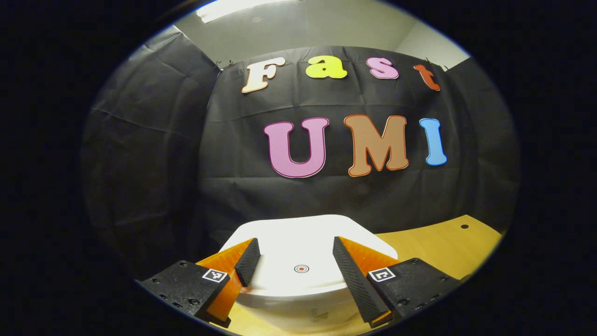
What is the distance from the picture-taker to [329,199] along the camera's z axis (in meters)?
0.621

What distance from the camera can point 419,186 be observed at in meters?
0.525

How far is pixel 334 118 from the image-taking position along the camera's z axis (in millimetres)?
585

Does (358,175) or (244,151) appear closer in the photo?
(358,175)

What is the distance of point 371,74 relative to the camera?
0.564 meters

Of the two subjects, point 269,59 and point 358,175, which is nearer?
point 358,175

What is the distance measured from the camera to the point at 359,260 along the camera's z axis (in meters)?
0.086

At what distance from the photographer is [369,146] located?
1.826ft

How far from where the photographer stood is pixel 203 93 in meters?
0.642

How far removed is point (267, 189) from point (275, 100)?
497 mm

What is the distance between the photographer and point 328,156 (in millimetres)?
600

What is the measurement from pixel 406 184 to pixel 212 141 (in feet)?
3.351

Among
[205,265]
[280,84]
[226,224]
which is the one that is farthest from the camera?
[226,224]

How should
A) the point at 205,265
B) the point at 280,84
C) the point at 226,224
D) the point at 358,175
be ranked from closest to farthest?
the point at 205,265 → the point at 358,175 → the point at 280,84 → the point at 226,224

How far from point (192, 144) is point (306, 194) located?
652 millimetres

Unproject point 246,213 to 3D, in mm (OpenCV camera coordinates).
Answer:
(-268, 260, 707)

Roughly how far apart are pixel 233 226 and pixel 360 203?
0.688 m

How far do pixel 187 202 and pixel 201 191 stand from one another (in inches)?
6.69

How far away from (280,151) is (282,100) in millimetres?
291

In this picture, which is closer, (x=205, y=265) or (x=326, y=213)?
(x=205, y=265)

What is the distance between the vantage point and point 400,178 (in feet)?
1.814

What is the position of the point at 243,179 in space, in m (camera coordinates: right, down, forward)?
(-0.268, 0.057, 0.688)

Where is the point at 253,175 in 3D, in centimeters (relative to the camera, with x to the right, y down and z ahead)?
(-21.6, 3.5, 67.7)
